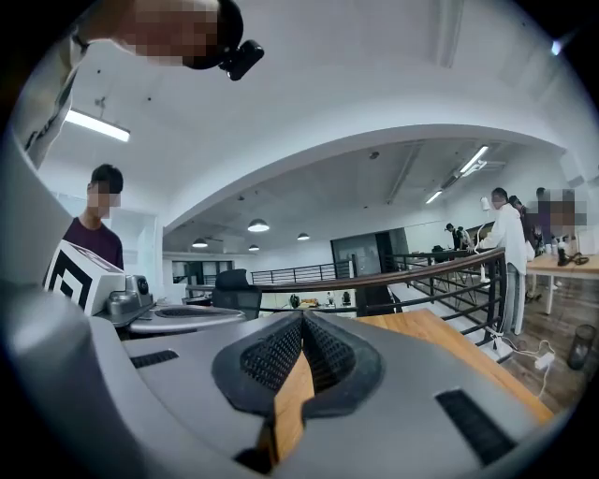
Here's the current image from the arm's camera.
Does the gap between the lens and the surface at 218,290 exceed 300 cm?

No

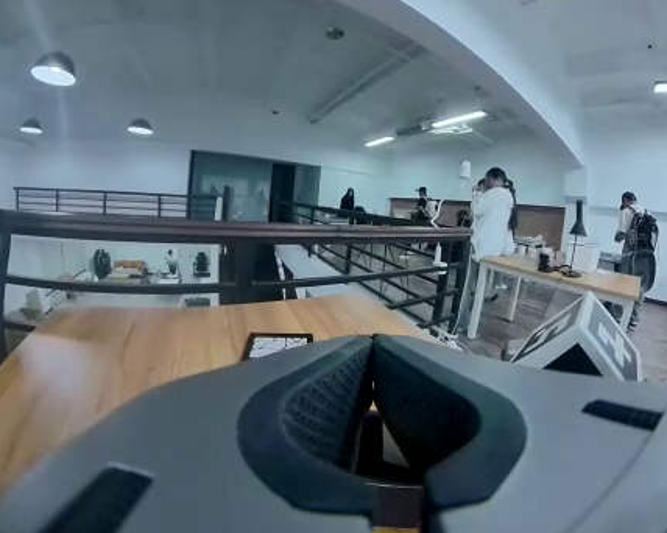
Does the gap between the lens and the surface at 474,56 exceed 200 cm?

No

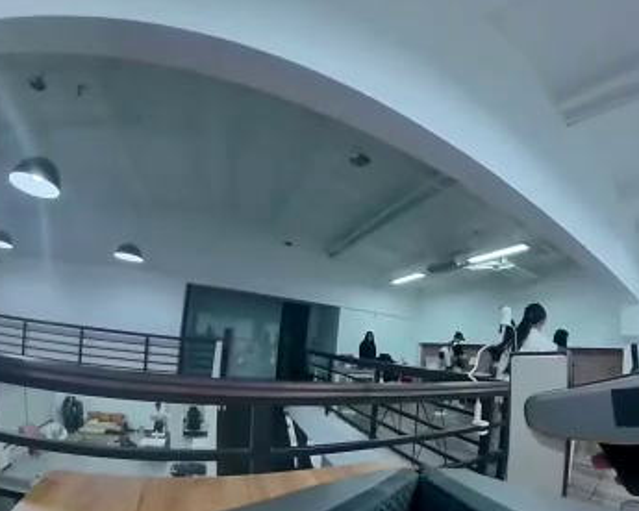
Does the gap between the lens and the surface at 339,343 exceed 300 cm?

Yes

